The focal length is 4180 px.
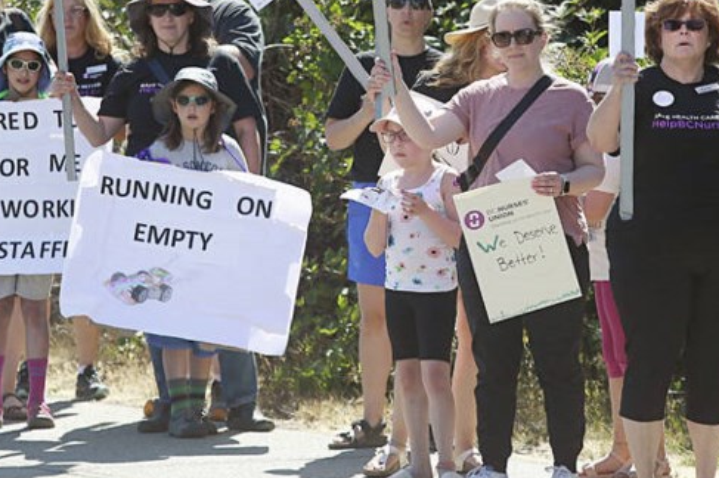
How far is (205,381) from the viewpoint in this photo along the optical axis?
19.9m

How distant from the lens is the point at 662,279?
15.3 metres

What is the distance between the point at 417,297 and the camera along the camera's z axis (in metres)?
17.0

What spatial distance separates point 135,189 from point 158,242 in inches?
10.2

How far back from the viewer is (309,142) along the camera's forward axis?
22855 millimetres

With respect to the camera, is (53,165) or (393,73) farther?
(53,165)

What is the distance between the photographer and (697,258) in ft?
49.9

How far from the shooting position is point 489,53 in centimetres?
1756

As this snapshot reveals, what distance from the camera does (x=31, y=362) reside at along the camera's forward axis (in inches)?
797

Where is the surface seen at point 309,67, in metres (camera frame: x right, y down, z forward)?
(-0.28, -0.96, 23.38)

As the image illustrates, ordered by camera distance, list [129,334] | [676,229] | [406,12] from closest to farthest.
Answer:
[676,229] < [406,12] < [129,334]

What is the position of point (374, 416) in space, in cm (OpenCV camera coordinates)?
(7, 81, 1913)

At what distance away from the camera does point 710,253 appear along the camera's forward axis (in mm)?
15209

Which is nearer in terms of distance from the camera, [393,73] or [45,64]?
[393,73]

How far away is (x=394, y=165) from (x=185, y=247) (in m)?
1.67

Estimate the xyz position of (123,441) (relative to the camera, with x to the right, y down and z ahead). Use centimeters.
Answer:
(-109, 94, 1941)

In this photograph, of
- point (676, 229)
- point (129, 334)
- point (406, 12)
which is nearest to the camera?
point (676, 229)

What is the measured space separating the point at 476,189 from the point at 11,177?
16.2ft

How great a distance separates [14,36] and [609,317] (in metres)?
4.00

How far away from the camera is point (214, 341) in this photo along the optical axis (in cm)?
1850

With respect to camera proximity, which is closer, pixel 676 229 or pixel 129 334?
pixel 676 229

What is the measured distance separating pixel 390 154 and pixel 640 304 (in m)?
1.97

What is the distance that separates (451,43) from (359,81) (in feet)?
1.99
